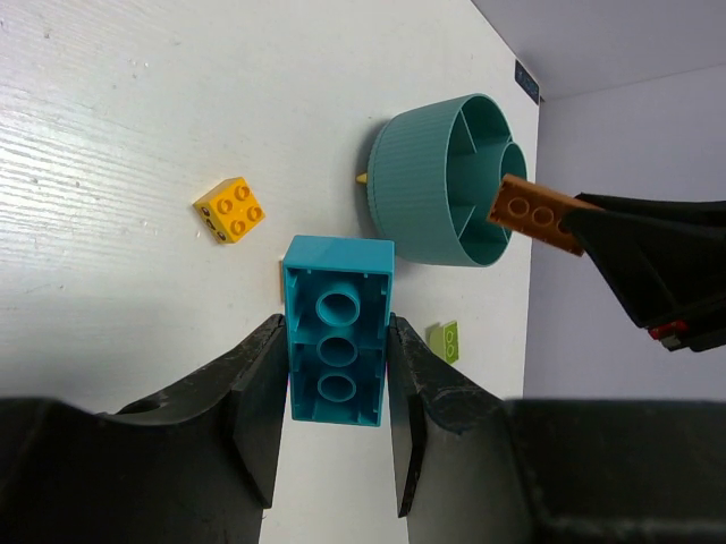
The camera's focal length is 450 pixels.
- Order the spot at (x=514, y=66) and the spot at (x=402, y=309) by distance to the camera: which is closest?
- The spot at (x=402, y=309)
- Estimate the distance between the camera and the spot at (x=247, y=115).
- 12.3 in
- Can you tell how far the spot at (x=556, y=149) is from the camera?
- 31.2 in
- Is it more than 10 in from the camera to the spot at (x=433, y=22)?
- Yes
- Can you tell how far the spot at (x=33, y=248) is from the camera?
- 8.6 in
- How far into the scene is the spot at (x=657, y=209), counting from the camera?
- 10.0 in
